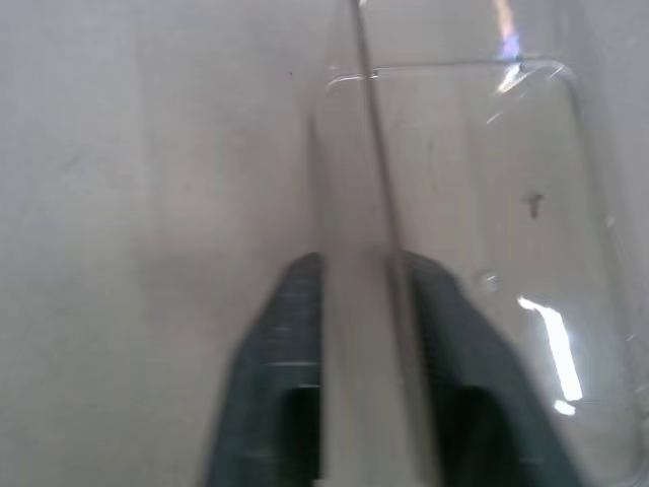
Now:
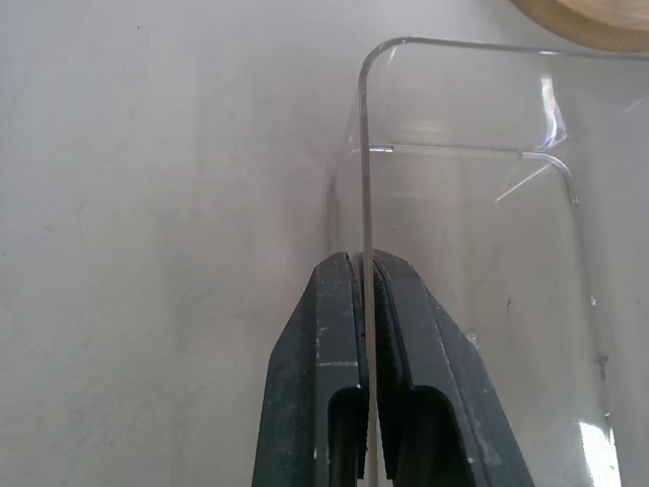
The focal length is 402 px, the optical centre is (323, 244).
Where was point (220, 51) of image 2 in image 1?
out of view
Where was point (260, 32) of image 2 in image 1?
out of view
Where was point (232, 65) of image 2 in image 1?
out of view
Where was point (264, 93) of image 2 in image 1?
out of view
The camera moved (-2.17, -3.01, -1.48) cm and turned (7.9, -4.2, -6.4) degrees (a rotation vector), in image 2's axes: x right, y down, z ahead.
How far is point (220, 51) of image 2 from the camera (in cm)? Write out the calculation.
In image 1: out of view, so can't triangulate
Depth ≈ 14.6 cm
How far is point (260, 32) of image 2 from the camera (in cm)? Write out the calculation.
In image 1: out of view, so can't triangulate
Depth ≈ 15.1 cm
